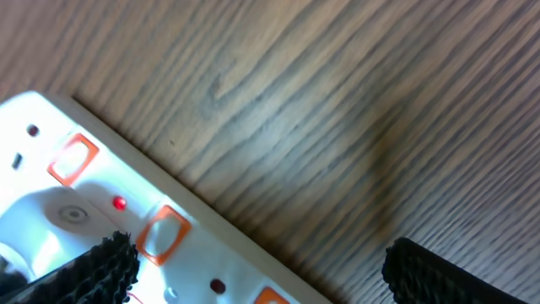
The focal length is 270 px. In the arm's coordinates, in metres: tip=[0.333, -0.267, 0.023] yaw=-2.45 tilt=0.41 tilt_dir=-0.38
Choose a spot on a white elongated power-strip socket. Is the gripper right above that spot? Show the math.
White elongated power-strip socket: at (216, 253)
Spot straight below the gripper: (281, 222)
Offset right in the image ≈ -0.023 m
Offset up in the image ≈ -0.009 m
Image right, in the arm's axes = (cos(yaw), sin(yaw)) = (cos(-2.45), sin(-2.45)) = (-0.770, -0.638)
Image up, in the arm's axes = (-sin(yaw), cos(yaw)) = (0.638, -0.770)
Move = offset right * image right + offset up * image up = -0.023 * (-0.770, -0.638) + (-0.009) * (0.638, -0.770) = (0.012, 0.022) m
Target = tip + move = (0.333, -0.267) + (0.012, 0.022) = (0.345, -0.245) m
Length of the move = sqrt(0.012^2 + 0.022^2) = 0.025 m
Lined up (within 0.02 m)? 0.025 >= 0.02, so no
